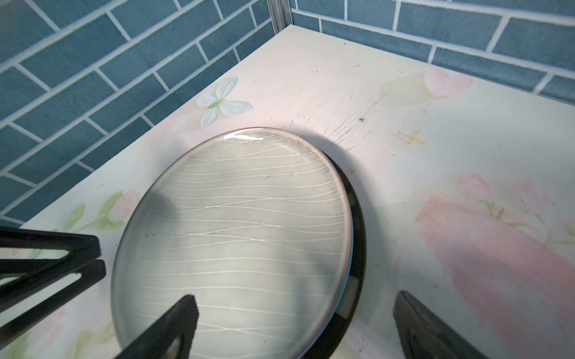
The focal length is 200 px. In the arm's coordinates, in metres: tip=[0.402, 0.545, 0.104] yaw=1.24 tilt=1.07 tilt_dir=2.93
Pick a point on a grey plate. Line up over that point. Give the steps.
Grey plate: at (237, 223)
Spot straight below the gripper: (309, 313)
Error right in the picture ≈ -0.067 m
Error up in the picture ≈ 0.071 m
Picture right, in the arm's axes = (cos(yaw), sin(yaw)) = (cos(1.24), sin(1.24)) = (0.325, 0.946)
Picture up, in the arm's axes = (-sin(yaw), cos(yaw)) = (-0.946, 0.325)
Move = error right × picture right + error up × picture up = -0.067 × (0.325, 0.946) + 0.071 × (-0.946, 0.325) = (-0.089, -0.040) m
Target = tip + move = (0.402, 0.545) + (-0.089, -0.040) = (0.313, 0.505) m
Distance to move = √((-0.089)² + (-0.040)²) = 0.098 m
Already lined up (within 0.02 m)? 0.098 ≥ 0.02, so no
